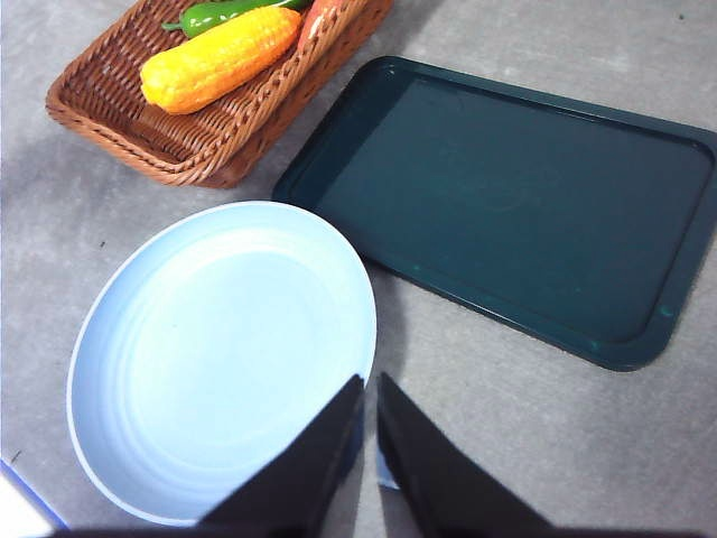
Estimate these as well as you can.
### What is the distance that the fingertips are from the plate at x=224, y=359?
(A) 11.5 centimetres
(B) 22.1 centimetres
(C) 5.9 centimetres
(B)

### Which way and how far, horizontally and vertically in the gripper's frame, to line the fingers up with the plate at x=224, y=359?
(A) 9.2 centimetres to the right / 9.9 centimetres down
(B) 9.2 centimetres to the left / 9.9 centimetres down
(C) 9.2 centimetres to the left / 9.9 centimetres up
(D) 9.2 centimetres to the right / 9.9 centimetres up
(B)

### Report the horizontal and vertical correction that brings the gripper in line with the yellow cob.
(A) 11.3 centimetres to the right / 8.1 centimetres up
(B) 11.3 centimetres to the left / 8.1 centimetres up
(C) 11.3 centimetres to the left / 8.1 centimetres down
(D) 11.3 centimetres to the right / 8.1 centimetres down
(B)

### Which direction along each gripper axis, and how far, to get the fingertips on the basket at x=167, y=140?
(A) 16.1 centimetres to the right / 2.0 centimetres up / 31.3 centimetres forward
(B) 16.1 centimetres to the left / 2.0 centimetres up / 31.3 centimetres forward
(B)

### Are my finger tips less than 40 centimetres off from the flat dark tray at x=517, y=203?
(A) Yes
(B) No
(A)

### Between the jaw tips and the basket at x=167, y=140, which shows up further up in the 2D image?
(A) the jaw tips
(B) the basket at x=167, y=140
(B)

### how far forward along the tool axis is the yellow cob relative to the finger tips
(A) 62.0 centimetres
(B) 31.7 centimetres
(B)

